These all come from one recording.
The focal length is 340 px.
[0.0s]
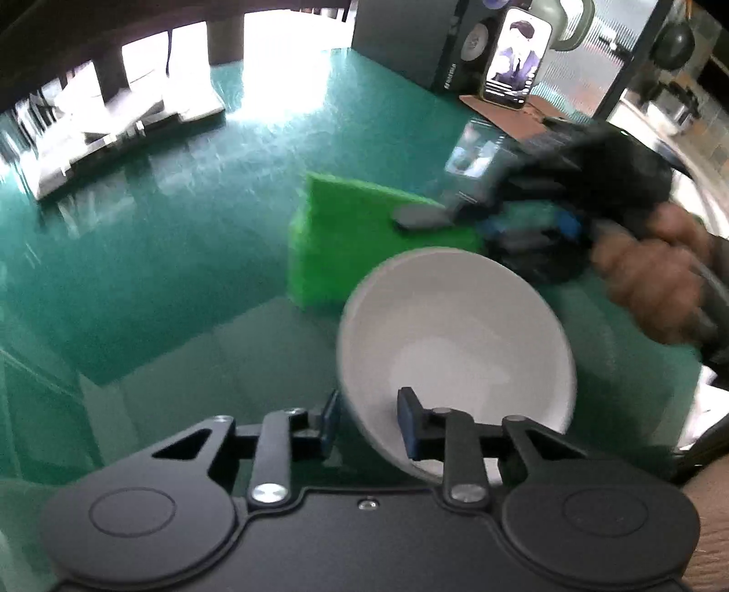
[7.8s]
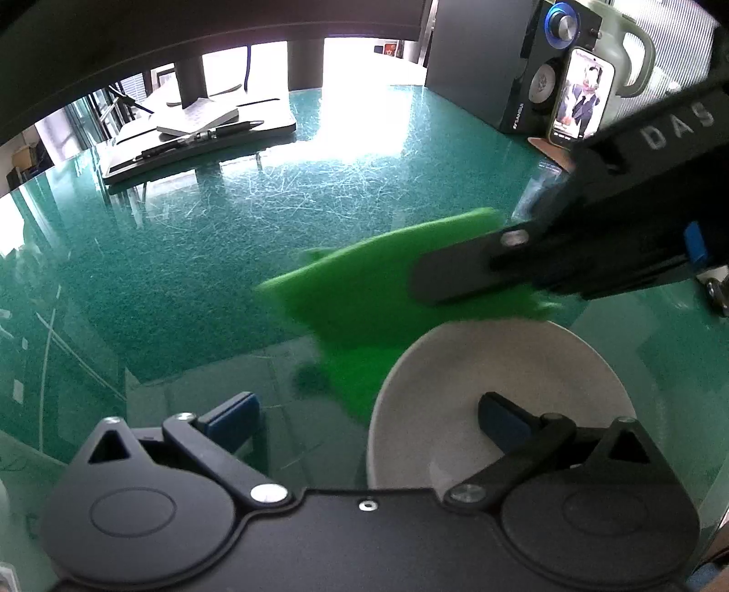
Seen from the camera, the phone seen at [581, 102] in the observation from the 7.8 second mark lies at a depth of 32.9 centimetres.
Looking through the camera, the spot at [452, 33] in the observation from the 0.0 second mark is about 29.5 centimetres away.
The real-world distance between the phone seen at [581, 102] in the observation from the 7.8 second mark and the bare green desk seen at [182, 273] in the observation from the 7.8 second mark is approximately 50.6 centimetres.
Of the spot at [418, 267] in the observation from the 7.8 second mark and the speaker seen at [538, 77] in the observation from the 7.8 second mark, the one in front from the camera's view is the spot at [418, 267] in the observation from the 7.8 second mark.
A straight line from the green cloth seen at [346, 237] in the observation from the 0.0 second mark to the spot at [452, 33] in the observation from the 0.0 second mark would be 34.1 centimetres long.
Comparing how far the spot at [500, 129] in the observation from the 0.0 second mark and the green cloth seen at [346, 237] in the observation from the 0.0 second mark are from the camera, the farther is the spot at [500, 129] in the observation from the 0.0 second mark.
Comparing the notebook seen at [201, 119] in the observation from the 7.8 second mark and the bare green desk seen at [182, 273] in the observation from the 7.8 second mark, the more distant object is the notebook.
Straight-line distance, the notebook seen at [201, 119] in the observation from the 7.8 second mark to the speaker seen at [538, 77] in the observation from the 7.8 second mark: 42.1 centimetres.
